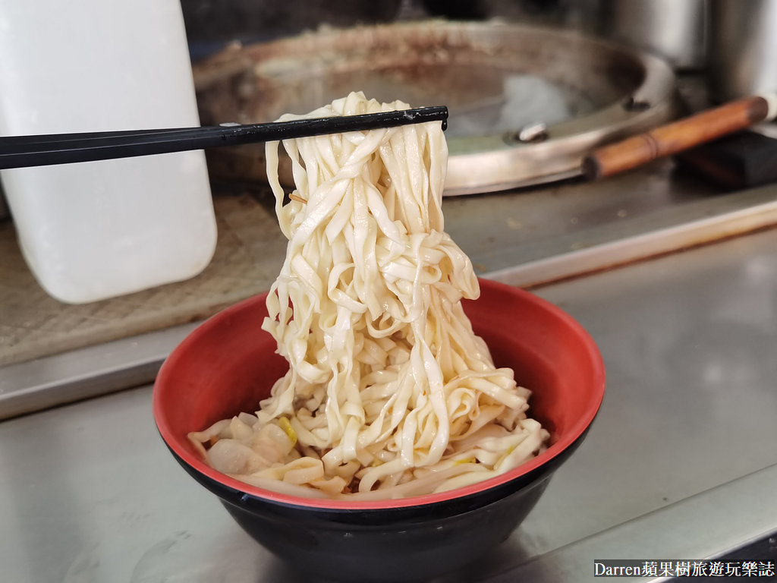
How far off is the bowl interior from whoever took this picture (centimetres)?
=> 49.0 centimetres
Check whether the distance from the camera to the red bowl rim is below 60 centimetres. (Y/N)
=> Y
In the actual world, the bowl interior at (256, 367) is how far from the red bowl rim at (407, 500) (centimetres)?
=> 13.1 centimetres
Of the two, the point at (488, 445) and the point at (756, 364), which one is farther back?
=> the point at (756, 364)
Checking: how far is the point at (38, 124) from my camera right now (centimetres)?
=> 51.2 centimetres
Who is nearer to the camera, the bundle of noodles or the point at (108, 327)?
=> the bundle of noodles
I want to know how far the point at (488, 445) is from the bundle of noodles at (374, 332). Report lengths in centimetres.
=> 6.3 centimetres
